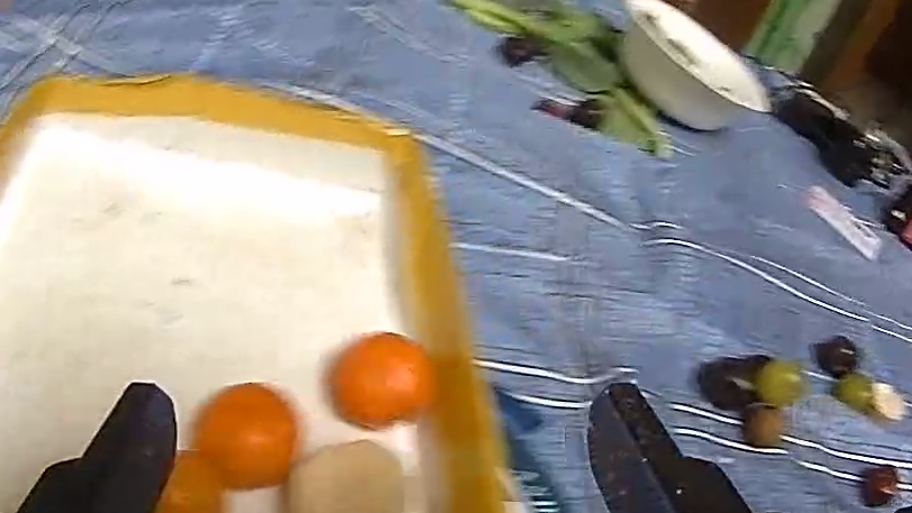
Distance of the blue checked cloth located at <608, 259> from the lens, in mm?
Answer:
368 millimeters.
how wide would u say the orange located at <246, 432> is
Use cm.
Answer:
3.3 centimeters.
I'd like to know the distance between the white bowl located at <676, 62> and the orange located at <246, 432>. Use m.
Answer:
0.426 meters.
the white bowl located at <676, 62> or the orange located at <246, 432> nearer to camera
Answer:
The orange.
